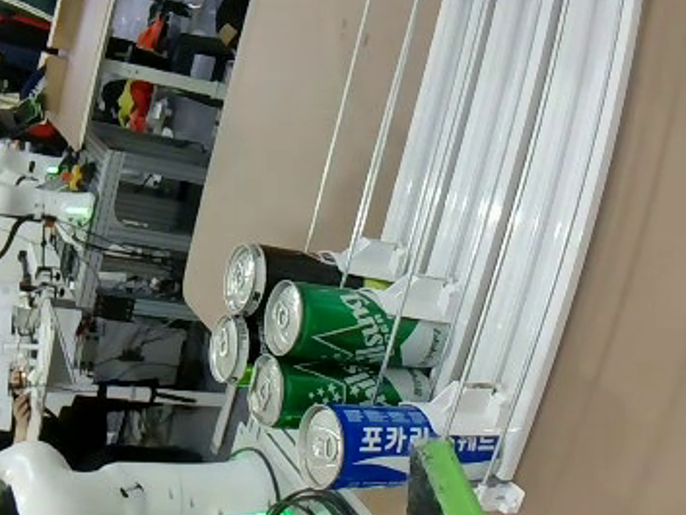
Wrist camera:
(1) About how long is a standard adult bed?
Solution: A standard adult bed is about two metres long.
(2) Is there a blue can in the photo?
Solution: Yes, there is.
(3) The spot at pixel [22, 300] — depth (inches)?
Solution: 116.6
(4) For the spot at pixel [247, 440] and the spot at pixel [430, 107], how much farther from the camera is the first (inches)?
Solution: 21.2
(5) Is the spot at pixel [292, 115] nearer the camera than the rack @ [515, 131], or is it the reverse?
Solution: rack @ [515, 131]
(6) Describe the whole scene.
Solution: Green, blue and dark drink cans sit in the lanes of a white rack on a tan surface, with a green-tipped gripper part near the blue one. Behind them is a cluttered workspace with white robot arms, cables and shelves holding assorted items. The view is tilted sideways.
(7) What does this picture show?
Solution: It shows several drink cans lined up in a white rack with clear lanes on a tan surface, with robot equipment in the background.
